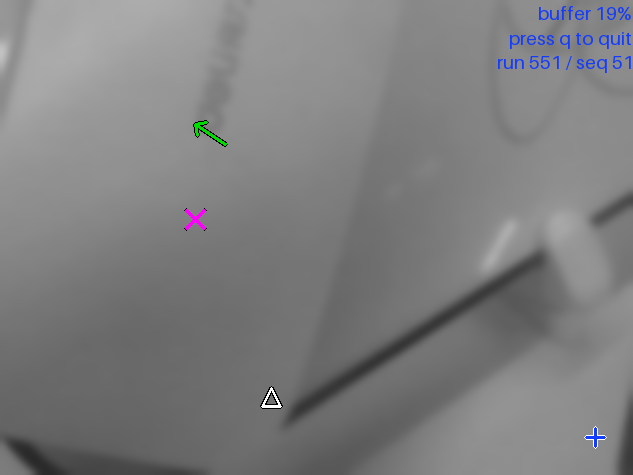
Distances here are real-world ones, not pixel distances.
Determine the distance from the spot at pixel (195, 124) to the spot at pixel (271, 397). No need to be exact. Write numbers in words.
Five centimetres

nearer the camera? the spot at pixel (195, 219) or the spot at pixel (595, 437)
The spot at pixel (195, 219)

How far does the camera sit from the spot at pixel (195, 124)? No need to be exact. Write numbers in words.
Fourteen centimetres

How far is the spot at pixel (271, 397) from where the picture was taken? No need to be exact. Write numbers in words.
Fifteen centimetres

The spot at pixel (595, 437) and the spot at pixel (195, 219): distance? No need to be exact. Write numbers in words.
Twelve centimetres

